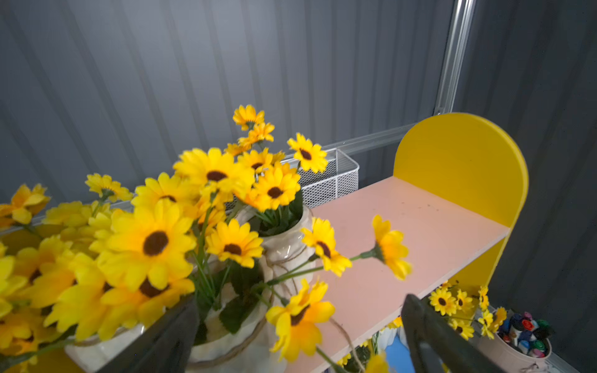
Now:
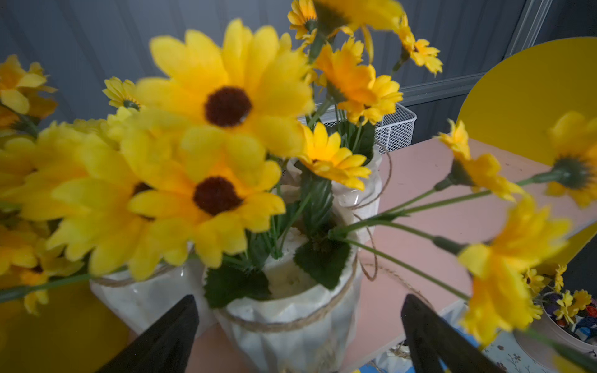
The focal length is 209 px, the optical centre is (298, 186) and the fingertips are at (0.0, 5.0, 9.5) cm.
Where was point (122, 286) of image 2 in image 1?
[91, 345]
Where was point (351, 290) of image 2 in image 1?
[262, 332]
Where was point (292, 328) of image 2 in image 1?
[215, 363]
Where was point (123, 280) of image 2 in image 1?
[92, 341]
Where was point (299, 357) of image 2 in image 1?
out of view
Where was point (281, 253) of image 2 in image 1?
[220, 305]
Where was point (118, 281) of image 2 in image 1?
[88, 341]
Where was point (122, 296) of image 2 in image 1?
[91, 353]
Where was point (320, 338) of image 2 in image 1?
[241, 370]
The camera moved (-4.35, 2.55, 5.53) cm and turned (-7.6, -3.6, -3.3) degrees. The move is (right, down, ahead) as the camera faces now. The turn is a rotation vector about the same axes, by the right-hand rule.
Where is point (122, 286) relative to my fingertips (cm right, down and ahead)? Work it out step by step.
Match in image 1: (91, 345)
Lens distortion: small
Without the rotation = (91, 345) rotated by (7.6, 3.6, 3.3) degrees = (123, 288)
Shift in y = 288 − 286 = 2 px, too small to triangulate
Depth ≈ 11.3 cm
Right of the camera ≈ -9.6 cm
Down from the camera ≈ 5.1 cm
Offset = (right, down, depth) − fingertips = (-9.6, 5.1, 11.3) − (0.0, 5.0, 9.5) = (-9.6, 0.1, 1.8) cm
Would closing now pinch that exact spot? no
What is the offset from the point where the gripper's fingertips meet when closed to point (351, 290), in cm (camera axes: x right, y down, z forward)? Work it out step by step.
Match in image 1: (262, 332)
Lens distortion: small
Without the rotation = (262, 332) rotated by (7.6, 3.6, 3.3) degrees = (271, 291)
Shift in x = 271 − 351 = -80 px
Pixels from centre = 271 − 298 = -27 px
Depth = (focal length × move right − pixels from centre × move ahead) ÷ shift = (209 × (-4.35) − (-27) × 5.53) ÷ (-80) = (-909.15 − (-149.31)) ÷ (-80) = -759.84 ÷ (-80) = 9.5 cm
Right of the camera ≈ 2.4 cm
Down from the camera ≈ 4.4 cm
Offset = (right, down, depth) − fingertips = (2.4, 4.4, 9.5) − (0.0, 5.0, 9.5) = (2.4, -0.6, 0.0) cm
Would closing now pinch that exact spot? maybe
